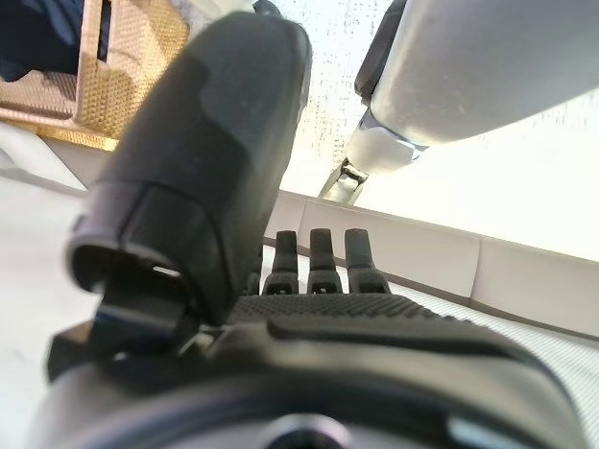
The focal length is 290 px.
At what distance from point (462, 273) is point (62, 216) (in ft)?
1.794

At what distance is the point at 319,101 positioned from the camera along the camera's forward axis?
0.586m

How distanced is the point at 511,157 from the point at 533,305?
1.026 feet

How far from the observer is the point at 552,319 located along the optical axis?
36.3 cm

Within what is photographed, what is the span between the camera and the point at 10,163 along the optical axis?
0.442 metres

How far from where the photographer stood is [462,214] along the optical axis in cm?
58.3

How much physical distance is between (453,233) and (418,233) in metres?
0.044

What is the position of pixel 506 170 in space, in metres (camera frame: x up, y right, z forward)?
(0.100, 0.379, 0.567)

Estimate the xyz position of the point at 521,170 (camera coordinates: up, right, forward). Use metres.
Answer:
(0.100, 0.405, 0.566)

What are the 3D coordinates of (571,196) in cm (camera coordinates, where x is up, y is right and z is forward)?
(5.2, 49.6, 56.7)

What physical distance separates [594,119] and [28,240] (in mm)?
924

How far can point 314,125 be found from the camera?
59.8cm

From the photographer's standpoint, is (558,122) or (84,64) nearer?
(84,64)

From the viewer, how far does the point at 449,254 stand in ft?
1.265

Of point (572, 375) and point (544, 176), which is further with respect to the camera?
point (544, 176)

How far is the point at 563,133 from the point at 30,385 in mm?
846

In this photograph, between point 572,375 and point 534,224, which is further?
point 534,224

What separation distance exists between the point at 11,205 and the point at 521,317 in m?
0.686

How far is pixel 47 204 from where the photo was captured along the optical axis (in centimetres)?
40.3

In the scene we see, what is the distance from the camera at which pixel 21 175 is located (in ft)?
1.423

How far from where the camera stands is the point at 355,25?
0.551 metres
